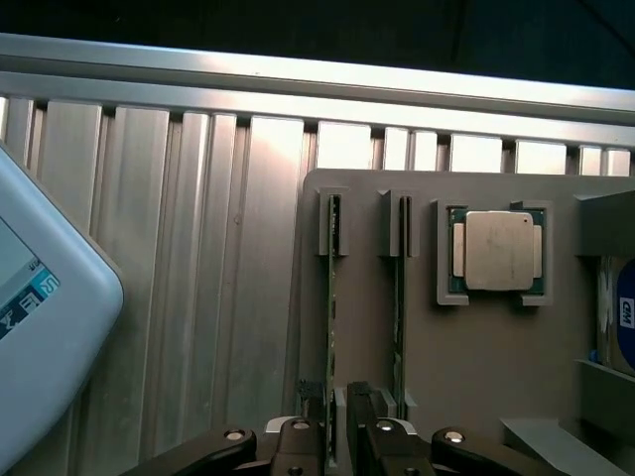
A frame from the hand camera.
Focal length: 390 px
[INFO] the ram at (333,327) range from camera: 8.4 inches
[INFO] the surface at (474,133) range from camera: 9.3 inches
[INFO] the square silver processor at (496,250) range from camera: 8.3 inches
[INFO] the surface at (448,294) range from camera: 8.4 inches
[INFO] the surface at (224,194) range from camera: 9.1 inches
[INFO] the surface at (584,401) range from camera: 8.7 inches
[INFO] estimated 3D distance, the surface at (584,401) to the square silver processor at (496,250): 4.1 inches
[INFO] the surface at (81,322) distance to camera: 7.3 inches
